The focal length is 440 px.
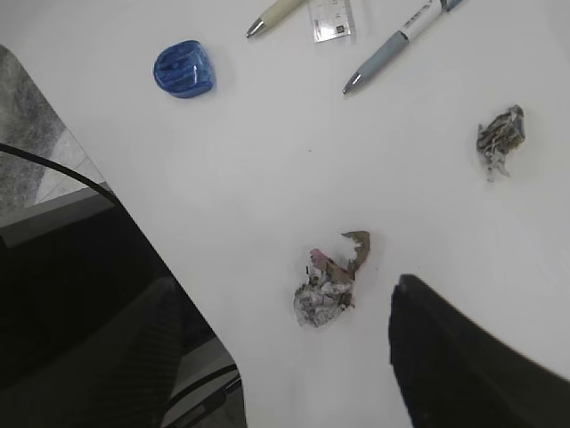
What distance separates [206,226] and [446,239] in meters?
0.175

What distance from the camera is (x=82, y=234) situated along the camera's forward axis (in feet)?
2.098

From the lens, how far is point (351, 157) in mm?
316

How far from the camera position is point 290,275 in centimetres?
32.0

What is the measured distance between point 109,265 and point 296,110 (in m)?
0.438

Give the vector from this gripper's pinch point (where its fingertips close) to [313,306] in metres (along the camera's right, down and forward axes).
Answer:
(0.020, 0.049, 0.181)

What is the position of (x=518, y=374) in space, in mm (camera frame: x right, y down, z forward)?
(38, 29, 73)

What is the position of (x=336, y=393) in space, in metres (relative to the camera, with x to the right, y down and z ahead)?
(0.035, 0.138, 0.311)

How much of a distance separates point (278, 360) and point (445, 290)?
0.129 m

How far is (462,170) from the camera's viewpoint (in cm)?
30.4

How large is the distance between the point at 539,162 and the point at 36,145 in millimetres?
1283

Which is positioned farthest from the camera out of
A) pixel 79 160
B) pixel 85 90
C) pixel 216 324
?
pixel 79 160

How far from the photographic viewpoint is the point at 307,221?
320 mm

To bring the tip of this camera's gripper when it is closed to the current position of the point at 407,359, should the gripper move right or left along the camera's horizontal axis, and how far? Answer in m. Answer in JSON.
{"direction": "right", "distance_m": 0.030}

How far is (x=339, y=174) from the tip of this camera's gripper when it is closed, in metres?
0.205

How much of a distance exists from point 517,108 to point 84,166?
1.152m

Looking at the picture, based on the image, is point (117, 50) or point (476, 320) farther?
point (117, 50)

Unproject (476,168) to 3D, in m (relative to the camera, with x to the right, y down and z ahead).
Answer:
(0.130, -0.020, 0.302)

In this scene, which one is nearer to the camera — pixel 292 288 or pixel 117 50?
pixel 292 288

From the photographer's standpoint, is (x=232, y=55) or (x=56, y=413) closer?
(x=56, y=413)

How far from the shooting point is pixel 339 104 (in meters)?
0.319

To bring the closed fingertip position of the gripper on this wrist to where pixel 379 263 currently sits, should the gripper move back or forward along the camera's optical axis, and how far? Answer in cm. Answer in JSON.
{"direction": "forward", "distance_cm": 18.9}

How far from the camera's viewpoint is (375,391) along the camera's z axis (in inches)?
12.06

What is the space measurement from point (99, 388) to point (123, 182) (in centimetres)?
29.8

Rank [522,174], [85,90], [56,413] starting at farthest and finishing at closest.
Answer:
[85,90] → [522,174] → [56,413]

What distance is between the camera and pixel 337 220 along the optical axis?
31.6 cm

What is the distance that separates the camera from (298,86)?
1.066 ft
